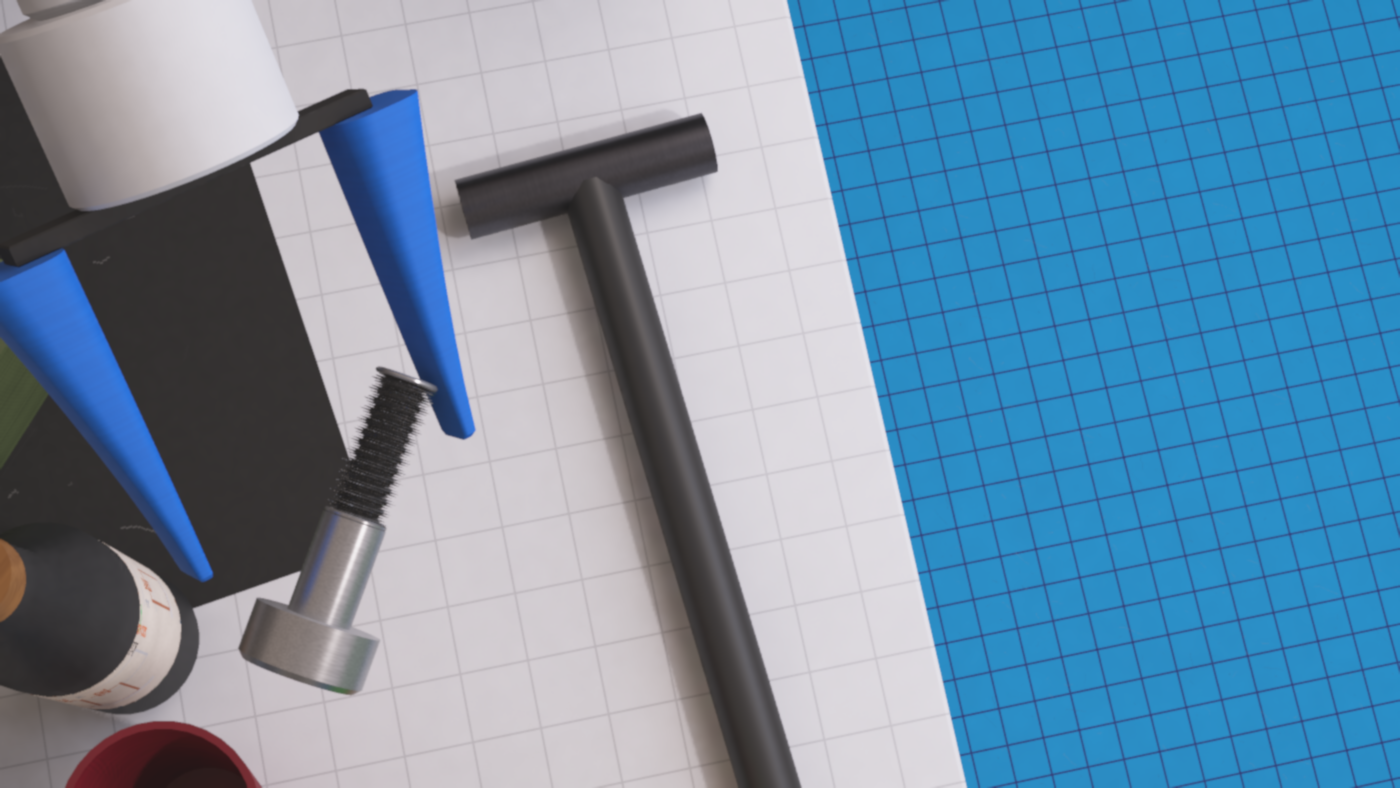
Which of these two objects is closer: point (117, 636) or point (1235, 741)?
point (117, 636)

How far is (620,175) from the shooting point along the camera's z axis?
0.92m

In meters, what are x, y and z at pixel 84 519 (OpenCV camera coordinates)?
(-0.257, 0.052, 0.902)

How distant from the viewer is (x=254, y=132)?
0.57 m

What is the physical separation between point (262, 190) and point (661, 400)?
199 millimetres

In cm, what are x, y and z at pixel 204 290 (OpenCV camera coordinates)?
(-21.2, -4.4, 92.4)

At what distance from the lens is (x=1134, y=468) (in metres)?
1.80

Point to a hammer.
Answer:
[653, 399]

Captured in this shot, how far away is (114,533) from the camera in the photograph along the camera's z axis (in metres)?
0.90

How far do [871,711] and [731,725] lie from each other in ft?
0.21

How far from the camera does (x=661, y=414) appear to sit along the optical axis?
0.90m

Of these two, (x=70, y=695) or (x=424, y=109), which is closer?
(x=70, y=695)

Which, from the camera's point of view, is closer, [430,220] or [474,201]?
[430,220]

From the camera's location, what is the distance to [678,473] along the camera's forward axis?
0.89m

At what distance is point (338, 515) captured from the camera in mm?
624

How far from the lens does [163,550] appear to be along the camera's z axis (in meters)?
0.90

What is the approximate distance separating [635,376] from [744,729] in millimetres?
152

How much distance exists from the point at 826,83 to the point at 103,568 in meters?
1.20
